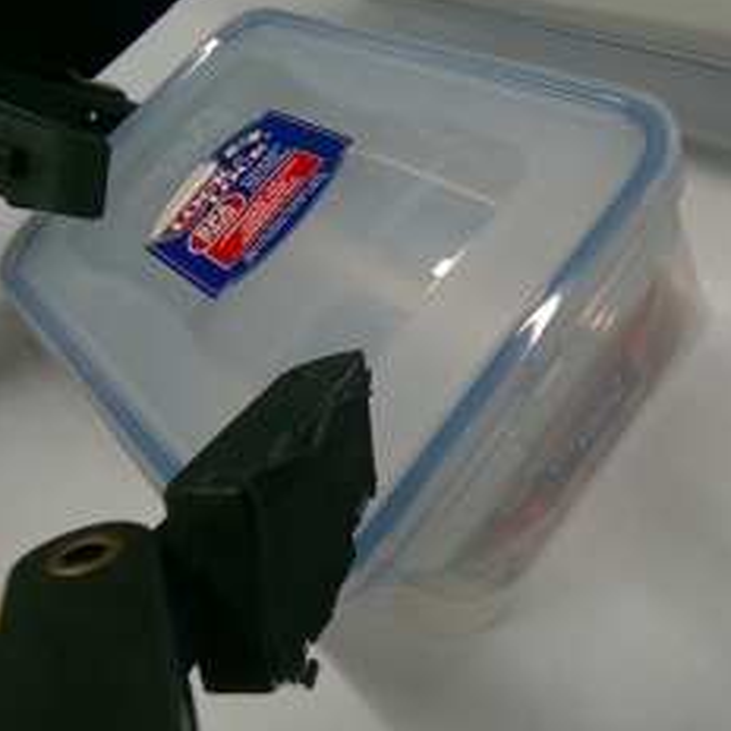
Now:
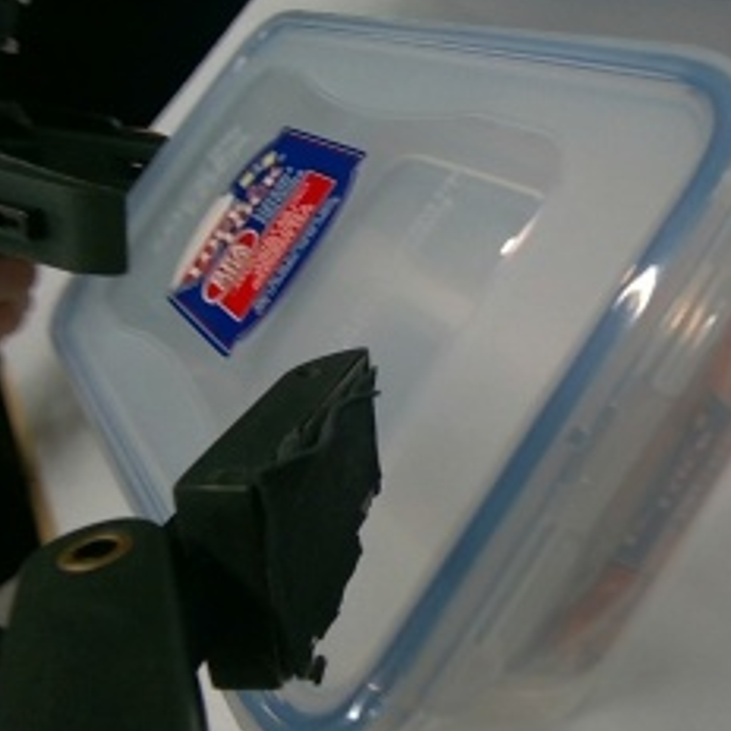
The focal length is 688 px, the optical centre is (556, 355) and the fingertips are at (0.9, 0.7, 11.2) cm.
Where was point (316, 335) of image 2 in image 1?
[298, 295]
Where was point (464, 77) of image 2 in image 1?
[445, 85]
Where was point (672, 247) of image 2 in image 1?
[611, 229]
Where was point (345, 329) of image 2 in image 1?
[321, 295]
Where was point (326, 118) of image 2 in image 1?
[310, 106]
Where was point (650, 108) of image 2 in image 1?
[597, 130]
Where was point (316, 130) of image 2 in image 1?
[303, 116]
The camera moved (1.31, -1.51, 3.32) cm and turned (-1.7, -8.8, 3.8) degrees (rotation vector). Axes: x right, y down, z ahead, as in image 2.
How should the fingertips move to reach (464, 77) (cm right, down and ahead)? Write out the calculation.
Match in image 1: (445, 85)
Lens distortion: small
Without the rotation = (445, 85) rotated by (1.7, 8.8, -3.8) degrees = (533, 70)
Shift in x = 533 − 464 = 69 px
Pixels from centre = 533 − 556 = -23 px
Depth = (focal length × move right − pixels from centre × move ahead) ÷ shift = (688 × 1.31 − (-23) × 3.32) ÷ 69 = (901.28 − (-76.36)) ÷ 69 = 977.64 ÷ 69 = 14.2 cm
Right of the camera = (x − centre x) × depth ÷ focal length = (464 − 556) × 14.2 ÷ 688 = -1.9 cm
Down from the camera = (y − centre y) × depth ÷ focal length = (77 − 355) × 14.2 ÷ 688 = -5.7 cm
From the fingertips = (right, down, depth) − fingertips = (-1.9, -5.7, 14.2) − (0.9, 0.7, 11.2) = (-2.8, -6.4, 3.0) cm
Is that point where the fingertips would close? no
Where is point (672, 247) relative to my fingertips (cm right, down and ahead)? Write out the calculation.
Match in image 1: (611, 229)
Lens distortion: small
Without the rotation = (611, 229) rotated by (1.7, 8.8, -3.8) degrees = (711, 197)
Shift in y = 197 − 247 = -50 px
Pixels from centre = 197 − 355 = -158 px
Depth = (focal length × move down − pixels from centre × move ahead) ÷ shift = (688 × (-1.51) − (-158) × 3.32) ÷ (-50) = (-1038.88 − (-524.56)) ÷ (-50) = -514.32 ÷ (-50) = 10.3 cm
Right of the camera = (x − centre x) × depth ÷ focal length = (672 − 556) × 10.3 ÷ 688 = 1.7 cm
Down from the camera = (y − centre y) × depth ÷ focal length = (247 − 355) × 10.3 ÷ 688 = -1.6 cm
From the fingertips = (right, down, depth) − fingertips = (1.7, -1.6, 10.3) − (0.9, 0.7, 11.2) = (0.8, -2.3, -0.9) cm
Is that point where the fingertips would close? no
